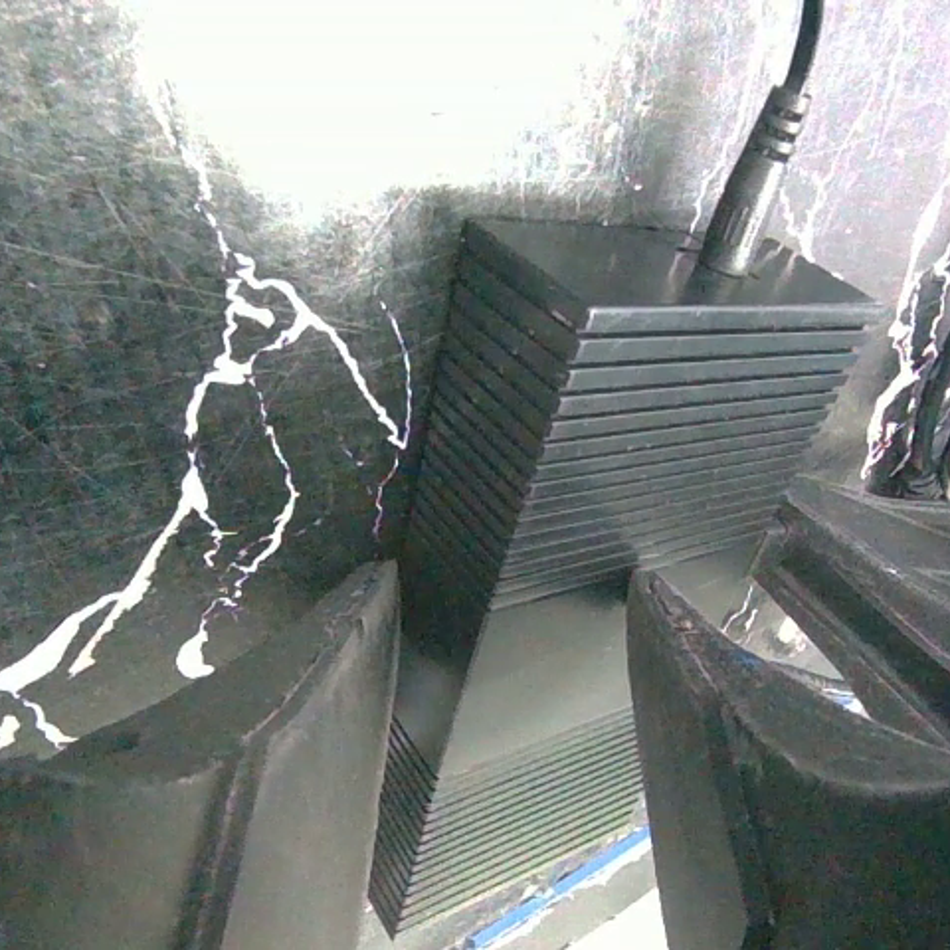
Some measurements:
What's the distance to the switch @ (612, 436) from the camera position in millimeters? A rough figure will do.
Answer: 122 mm
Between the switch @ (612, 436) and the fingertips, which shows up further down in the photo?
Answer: the fingertips
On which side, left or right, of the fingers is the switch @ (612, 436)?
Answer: right
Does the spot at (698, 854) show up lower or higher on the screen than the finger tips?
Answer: lower
